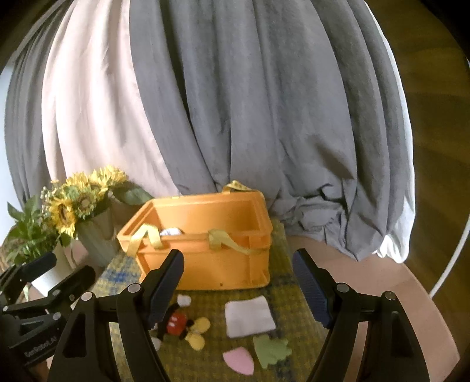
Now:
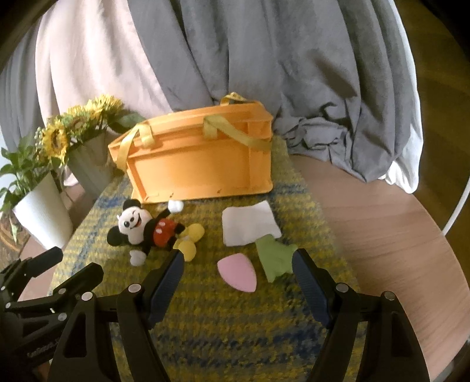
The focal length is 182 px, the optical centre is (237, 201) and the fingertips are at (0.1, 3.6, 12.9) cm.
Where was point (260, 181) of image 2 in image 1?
[259, 276]
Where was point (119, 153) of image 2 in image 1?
[129, 247]
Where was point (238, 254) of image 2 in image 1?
[240, 348]
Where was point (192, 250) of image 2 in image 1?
[202, 342]
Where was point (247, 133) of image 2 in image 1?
[248, 245]
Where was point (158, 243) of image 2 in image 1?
[171, 333]
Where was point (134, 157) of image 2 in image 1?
[143, 252]
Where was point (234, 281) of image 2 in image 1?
[236, 367]
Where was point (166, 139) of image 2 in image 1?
[174, 242]
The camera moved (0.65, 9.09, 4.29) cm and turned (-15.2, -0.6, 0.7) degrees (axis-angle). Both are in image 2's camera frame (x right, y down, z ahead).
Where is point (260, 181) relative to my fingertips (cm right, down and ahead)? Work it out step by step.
In image 1: (259, 276)
Lens distortion: too large to triangulate
Depth ≈ 32.1 cm
Right of the camera ≈ 4.2 cm
Down from the camera ≈ -3.7 cm
From the fingertips = (right, down, depth) - fingertips = (4.2, -3.7, 32.1) - (0.1, 3.6, 12.9) = (4.1, -7.3, 19.2) cm
Between the fingers? no
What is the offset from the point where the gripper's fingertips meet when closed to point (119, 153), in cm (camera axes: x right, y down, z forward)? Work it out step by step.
In image 1: (129, 247)
Lens distortion: too large to triangulate
Depth ≈ 25.2 cm
Right of the camera ≈ -19.9 cm
Down from the camera ≈ -8.2 cm
From the fingertips = (right, down, depth) - fingertips = (-19.9, -8.2, 25.2) - (0.1, 3.6, 12.9) = (-20.0, -11.8, 12.3) cm
Between the fingers? no
